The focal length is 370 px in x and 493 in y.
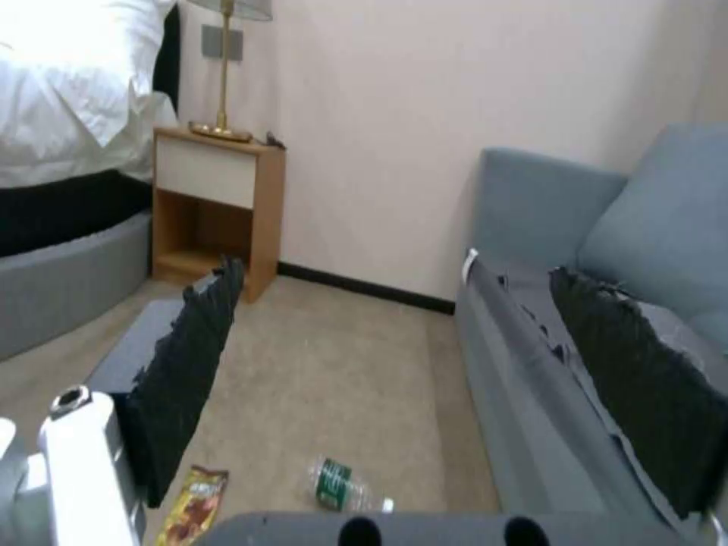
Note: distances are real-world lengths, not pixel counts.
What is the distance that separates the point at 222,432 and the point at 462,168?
46.81 inches

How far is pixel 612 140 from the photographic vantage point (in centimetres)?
146.0

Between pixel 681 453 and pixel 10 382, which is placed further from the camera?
pixel 10 382

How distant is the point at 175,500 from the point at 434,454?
56.6 cm

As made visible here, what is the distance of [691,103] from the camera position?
1408mm

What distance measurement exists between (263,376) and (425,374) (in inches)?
20.18

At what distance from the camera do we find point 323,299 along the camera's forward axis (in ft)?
5.06

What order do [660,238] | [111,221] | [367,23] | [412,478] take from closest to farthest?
[412,478] → [660,238] → [111,221] → [367,23]

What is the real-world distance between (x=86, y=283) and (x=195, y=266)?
0.38 m

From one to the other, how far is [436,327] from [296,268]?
0.66 m

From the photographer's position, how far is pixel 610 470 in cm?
44.0

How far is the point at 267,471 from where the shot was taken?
0.76 meters

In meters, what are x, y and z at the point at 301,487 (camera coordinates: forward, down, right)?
(0.748, 0.327, -0.130)

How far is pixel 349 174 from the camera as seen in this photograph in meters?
1.60

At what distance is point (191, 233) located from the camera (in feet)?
5.19

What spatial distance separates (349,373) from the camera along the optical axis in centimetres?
112.3

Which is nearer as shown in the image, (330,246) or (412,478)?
(412,478)

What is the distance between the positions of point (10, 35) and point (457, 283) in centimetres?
156.3

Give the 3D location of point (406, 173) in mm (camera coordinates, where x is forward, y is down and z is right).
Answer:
(1570, -324, 179)

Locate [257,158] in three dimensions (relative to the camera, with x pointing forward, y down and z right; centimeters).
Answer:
(128.5, -30.3, -37.7)

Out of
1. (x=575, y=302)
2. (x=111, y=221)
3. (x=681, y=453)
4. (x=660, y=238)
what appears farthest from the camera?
(x=111, y=221)

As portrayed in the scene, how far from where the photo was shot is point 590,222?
4.437 ft
